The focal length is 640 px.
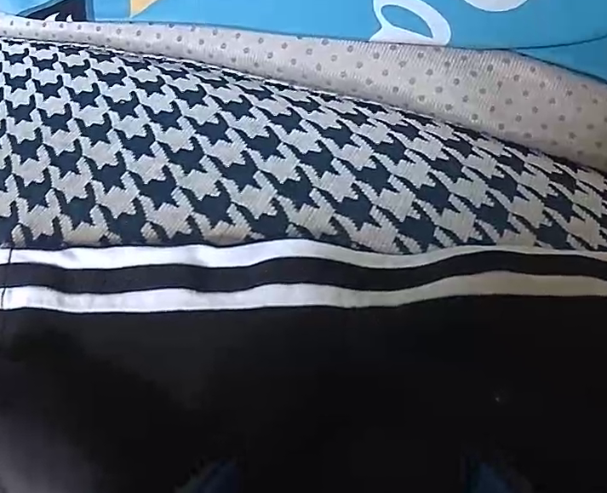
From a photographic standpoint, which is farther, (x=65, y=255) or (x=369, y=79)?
(x=369, y=79)

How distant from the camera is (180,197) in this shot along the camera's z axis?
241 millimetres

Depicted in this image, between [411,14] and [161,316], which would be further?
[411,14]

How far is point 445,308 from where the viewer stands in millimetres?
195

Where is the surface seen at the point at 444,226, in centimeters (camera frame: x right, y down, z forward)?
(5.2, -0.8, 23.3)

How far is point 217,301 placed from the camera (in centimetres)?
19.7

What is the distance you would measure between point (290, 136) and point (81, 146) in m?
0.092

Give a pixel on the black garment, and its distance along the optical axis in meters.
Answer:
[342,390], 0.168 meters

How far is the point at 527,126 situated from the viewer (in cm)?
27.5

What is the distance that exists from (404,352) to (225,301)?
0.058 meters

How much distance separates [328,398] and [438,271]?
0.067m

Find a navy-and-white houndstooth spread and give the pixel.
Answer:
[104, 151]

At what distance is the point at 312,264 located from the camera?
8.28 inches

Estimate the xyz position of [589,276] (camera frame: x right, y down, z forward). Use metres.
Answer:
(0.101, 0.009, 0.209)

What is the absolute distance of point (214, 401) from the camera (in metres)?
0.166

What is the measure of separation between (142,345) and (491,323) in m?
0.107

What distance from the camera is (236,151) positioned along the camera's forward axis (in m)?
0.262

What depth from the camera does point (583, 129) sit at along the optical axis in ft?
0.869

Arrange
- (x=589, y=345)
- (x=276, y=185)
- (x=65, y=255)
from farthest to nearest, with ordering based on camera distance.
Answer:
(x=276, y=185)
(x=65, y=255)
(x=589, y=345)
